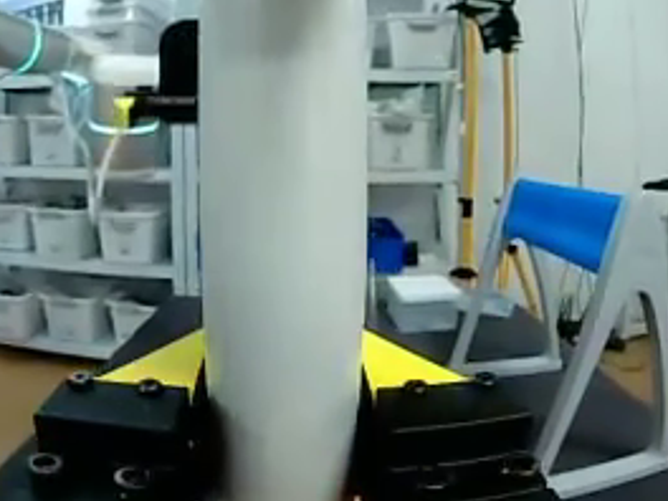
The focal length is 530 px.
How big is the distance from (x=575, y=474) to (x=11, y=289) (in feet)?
9.408

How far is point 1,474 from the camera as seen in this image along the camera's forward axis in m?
0.407

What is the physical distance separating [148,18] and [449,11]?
1328 millimetres

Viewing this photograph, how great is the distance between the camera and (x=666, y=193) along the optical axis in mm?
2264

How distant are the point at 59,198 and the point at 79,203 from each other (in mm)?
201

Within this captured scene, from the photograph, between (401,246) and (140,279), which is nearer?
(401,246)

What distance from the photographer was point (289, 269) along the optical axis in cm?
8.0

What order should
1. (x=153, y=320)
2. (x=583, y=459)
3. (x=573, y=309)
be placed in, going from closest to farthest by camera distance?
(x=583, y=459)
(x=153, y=320)
(x=573, y=309)

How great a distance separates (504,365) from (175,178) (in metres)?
1.766

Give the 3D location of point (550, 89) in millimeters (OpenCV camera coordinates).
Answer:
(1199, -823, 2658)

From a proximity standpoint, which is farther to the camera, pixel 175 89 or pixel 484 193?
pixel 484 193

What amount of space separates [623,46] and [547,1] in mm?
561

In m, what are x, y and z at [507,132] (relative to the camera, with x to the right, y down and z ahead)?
(0.781, -0.498, 2.262)

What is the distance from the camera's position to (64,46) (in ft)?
2.668

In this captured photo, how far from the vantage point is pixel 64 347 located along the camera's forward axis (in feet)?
7.492

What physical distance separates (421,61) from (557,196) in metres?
1.758

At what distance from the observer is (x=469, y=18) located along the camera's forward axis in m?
1.960

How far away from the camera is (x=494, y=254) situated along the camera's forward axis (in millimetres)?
663

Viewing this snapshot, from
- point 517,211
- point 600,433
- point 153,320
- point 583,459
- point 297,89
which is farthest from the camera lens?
point 153,320

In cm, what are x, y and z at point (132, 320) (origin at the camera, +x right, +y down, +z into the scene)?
(-89.2, 34.0, 228.8)

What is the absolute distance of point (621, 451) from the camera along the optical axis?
47.2 centimetres

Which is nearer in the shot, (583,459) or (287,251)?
(287,251)

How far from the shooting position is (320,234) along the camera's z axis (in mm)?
80
